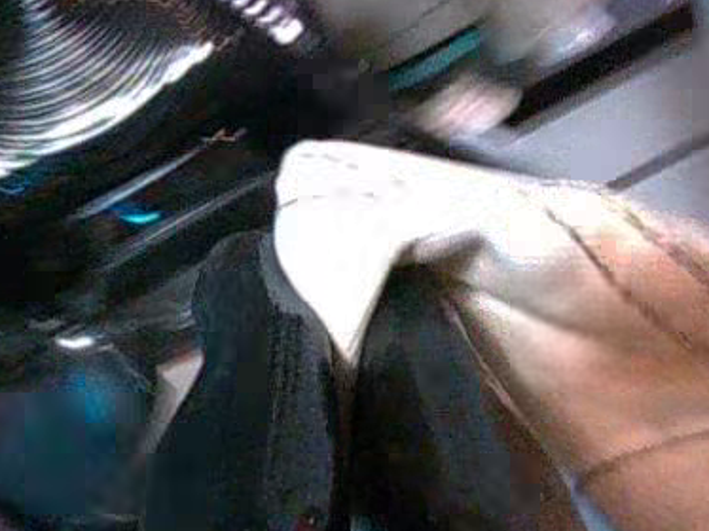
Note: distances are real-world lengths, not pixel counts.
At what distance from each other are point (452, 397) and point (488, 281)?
18 millimetres

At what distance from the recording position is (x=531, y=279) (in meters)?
0.079

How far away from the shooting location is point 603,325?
0.261 feet

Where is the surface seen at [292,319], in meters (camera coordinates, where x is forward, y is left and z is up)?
(0.070, 0.006, -0.005)

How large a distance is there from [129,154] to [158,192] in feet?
0.152

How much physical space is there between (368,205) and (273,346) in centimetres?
2.4

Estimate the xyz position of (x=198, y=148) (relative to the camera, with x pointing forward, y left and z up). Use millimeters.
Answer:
(724, 151, 113)

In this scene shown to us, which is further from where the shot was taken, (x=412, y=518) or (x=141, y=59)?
(x=141, y=59)

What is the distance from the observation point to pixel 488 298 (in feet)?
0.263

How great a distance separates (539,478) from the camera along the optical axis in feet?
0.213

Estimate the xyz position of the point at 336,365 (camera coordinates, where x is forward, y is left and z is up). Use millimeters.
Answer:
(72, 2, -9)

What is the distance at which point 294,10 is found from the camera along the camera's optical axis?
696 millimetres

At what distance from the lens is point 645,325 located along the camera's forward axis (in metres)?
0.080

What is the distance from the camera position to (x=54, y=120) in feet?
2.239

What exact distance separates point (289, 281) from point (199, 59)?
660mm

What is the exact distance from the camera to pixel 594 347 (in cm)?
8.0

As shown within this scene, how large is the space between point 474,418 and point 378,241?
21 mm

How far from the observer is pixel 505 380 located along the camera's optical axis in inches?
3.14
